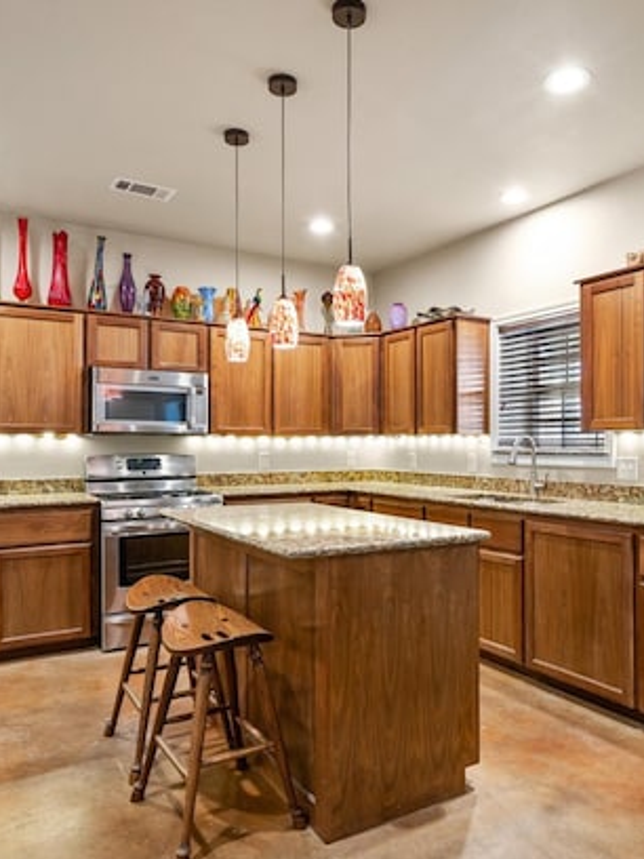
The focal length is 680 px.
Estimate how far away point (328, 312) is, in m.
5.92
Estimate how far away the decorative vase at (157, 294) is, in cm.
497.3
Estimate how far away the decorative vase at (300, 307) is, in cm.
571.1
